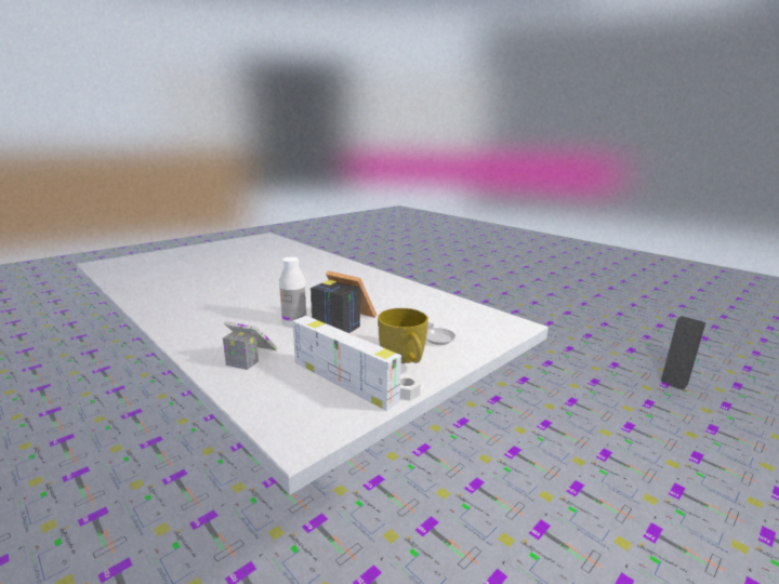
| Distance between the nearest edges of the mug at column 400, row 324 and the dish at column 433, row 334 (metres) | 0.02 m |
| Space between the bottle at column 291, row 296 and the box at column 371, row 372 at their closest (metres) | 0.13 m |
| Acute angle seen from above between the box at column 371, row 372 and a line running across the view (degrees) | 40° |
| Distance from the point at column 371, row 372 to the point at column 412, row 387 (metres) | 0.07 m |
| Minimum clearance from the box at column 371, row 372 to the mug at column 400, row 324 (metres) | 0.08 m |
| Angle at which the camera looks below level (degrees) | 20° |
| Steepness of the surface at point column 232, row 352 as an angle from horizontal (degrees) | 90° |
